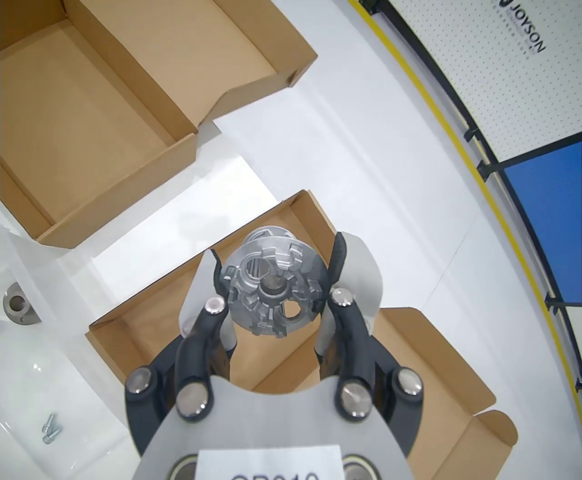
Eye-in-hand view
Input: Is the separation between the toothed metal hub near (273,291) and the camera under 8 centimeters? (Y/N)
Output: N
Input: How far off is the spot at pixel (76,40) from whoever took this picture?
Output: 29 centimeters
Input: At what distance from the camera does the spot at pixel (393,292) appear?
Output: 108 centimeters
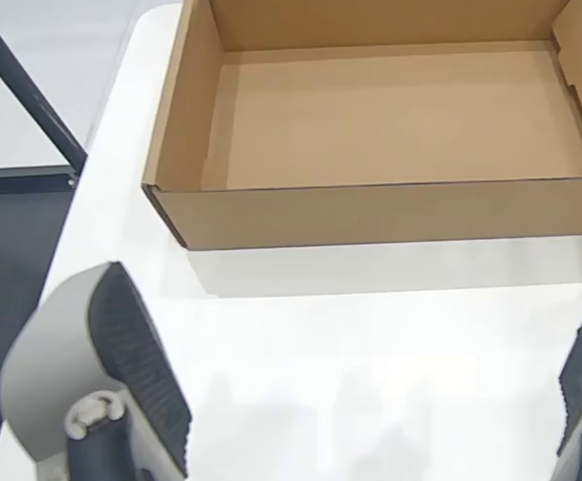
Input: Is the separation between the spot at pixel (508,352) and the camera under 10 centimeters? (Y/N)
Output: N
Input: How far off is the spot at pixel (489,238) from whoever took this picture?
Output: 30 centimeters
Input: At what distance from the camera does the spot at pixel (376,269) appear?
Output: 30 centimeters
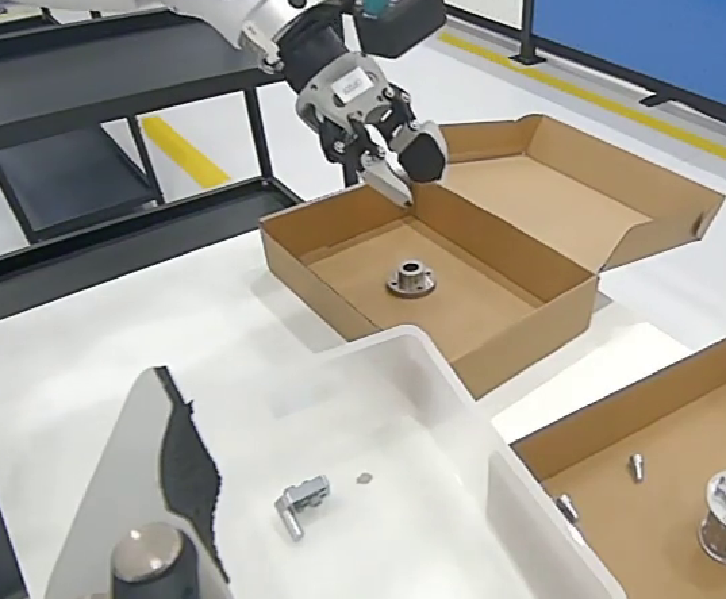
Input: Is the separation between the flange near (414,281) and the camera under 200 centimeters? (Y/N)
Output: Y
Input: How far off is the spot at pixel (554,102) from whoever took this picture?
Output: 232 centimeters
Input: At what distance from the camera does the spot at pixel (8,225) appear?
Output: 186 centimeters
